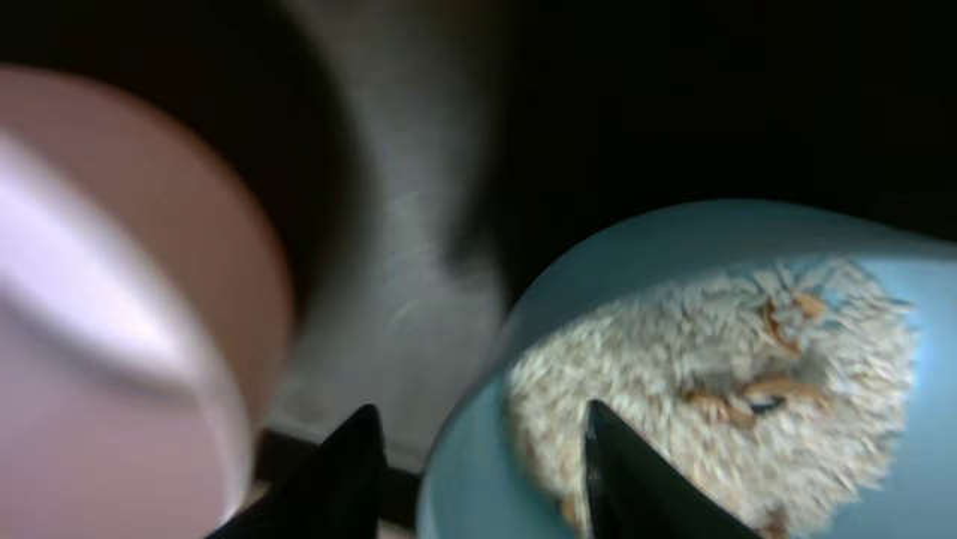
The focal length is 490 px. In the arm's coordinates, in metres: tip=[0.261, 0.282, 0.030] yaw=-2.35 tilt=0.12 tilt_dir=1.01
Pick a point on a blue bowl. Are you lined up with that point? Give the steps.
Blue bowl: at (685, 240)
Spot straight below the gripper: (491, 335)
Error right in the picture ~ 0.036 m
Error up in the picture ~ 0.039 m
Picture right, in the arm's axes = (cos(yaw), sin(yaw)) = (cos(-2.35), sin(-2.35)) = (-0.703, -0.711)
Picture up, in the arm's axes = (-sin(yaw), cos(yaw)) = (0.711, -0.703)
Move = error right * picture right + error up * picture up = 0.036 * (-0.703, -0.711) + 0.039 * (0.711, -0.703) = (0.002, -0.053) m
Target = tip + move = (0.261, 0.282) + (0.002, -0.053) = (0.263, 0.229) m
Length of the move = sqrt(0.002**2 + (-0.053)**2) = 0.053 m
Lined up (within 0.02 m)? 0.053 >= 0.02, so no
